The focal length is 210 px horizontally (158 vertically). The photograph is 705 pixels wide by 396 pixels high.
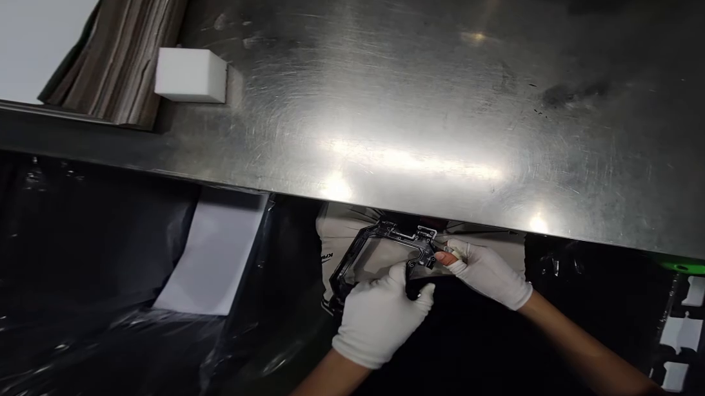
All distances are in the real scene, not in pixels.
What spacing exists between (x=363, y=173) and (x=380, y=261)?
0.834 ft

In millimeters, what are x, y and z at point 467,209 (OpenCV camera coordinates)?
(128, 18, 215)

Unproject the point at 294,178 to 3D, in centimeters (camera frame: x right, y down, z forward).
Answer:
(-5.9, -2.9, 26.4)

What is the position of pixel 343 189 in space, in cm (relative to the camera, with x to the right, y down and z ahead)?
(-0.8, -1.2, 25.0)

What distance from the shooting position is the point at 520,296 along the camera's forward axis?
0.217 metres

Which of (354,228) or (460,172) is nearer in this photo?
(460,172)

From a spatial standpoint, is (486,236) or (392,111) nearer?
(392,111)

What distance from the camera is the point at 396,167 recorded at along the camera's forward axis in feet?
0.767

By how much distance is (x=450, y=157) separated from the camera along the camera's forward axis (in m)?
0.219

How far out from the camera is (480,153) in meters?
0.210

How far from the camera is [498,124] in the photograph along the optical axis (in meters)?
0.203

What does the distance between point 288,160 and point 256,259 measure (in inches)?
9.97

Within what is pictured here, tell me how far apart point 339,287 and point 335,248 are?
115mm

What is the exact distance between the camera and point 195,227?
771 millimetres

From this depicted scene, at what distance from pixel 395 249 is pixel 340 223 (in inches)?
5.36

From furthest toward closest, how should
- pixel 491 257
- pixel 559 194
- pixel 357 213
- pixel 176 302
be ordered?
pixel 176 302 → pixel 357 213 → pixel 491 257 → pixel 559 194

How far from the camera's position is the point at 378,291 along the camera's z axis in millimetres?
277

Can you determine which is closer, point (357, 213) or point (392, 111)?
point (392, 111)

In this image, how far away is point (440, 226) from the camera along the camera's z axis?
409mm

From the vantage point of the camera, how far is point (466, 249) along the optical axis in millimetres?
269

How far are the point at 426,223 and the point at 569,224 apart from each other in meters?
0.261

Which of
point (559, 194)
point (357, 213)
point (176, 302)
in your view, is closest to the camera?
point (559, 194)

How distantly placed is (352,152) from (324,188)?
0.203 ft
